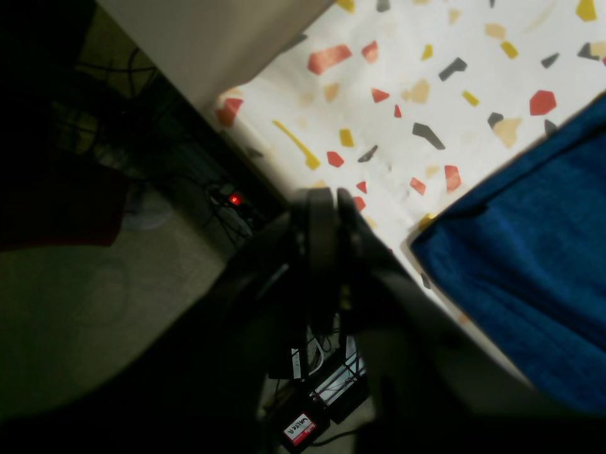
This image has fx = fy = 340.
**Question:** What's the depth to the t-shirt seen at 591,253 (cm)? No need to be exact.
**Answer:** 18cm

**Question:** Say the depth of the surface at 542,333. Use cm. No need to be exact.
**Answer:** 17cm

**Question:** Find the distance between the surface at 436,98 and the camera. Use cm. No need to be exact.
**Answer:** 17cm

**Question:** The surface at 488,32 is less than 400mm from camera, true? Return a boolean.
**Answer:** true

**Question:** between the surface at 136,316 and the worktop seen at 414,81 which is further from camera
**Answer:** the surface at 136,316

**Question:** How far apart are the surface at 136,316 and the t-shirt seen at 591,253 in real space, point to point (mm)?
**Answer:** 1063mm

